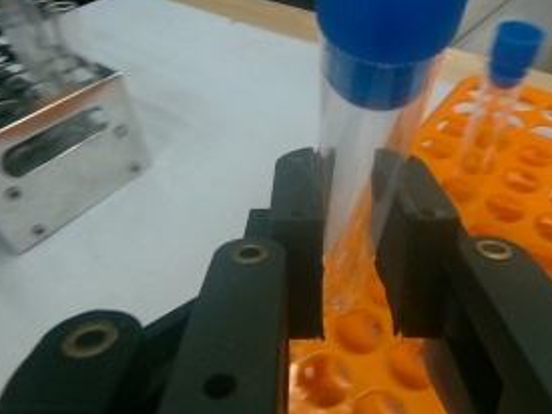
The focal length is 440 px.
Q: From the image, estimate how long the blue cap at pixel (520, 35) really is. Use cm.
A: 2.3
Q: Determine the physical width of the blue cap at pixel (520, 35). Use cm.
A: 1.4
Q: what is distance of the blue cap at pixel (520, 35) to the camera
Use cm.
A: 15.2
